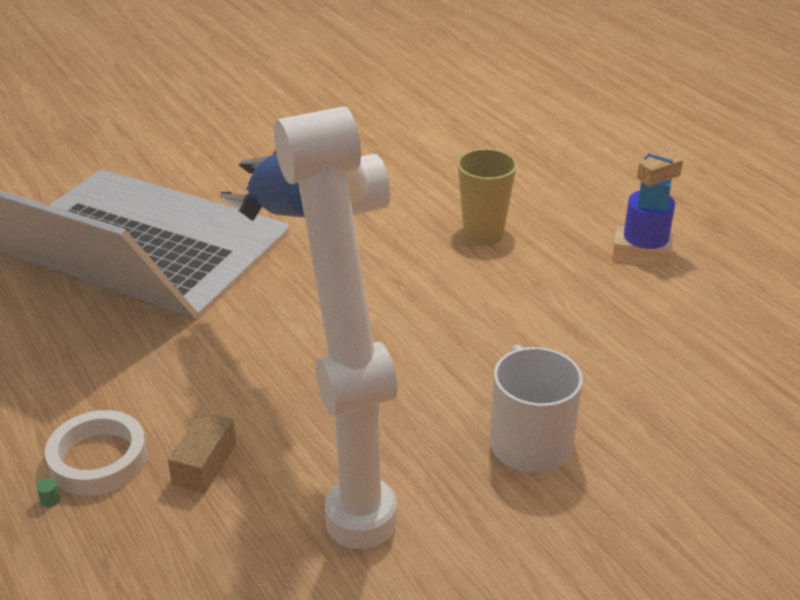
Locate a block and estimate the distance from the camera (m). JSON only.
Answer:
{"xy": [659, 169], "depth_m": 1.346}

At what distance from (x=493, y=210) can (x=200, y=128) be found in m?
0.56

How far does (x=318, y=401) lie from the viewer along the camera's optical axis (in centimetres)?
122.1

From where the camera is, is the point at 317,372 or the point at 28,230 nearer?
the point at 317,372

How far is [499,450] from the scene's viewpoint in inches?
44.90

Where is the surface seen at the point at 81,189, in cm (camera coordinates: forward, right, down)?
(156.0, -45.9, -15.9)

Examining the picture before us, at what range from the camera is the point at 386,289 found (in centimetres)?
138.7

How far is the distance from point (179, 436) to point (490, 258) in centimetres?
49.1

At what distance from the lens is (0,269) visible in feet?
4.67

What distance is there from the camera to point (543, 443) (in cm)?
110.7

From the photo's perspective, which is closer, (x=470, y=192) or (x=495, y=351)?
(x=495, y=351)

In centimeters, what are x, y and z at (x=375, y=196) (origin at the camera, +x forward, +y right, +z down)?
(102.9, -2.3, -9.8)

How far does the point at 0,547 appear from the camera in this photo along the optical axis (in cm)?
105.6

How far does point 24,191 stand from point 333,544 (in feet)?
2.67

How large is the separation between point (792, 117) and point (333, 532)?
44.03 inches

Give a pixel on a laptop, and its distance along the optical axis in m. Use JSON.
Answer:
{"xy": [160, 224], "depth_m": 1.487}

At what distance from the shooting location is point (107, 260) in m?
1.26

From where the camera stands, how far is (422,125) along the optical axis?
68.27 inches

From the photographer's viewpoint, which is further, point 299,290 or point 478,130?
point 478,130
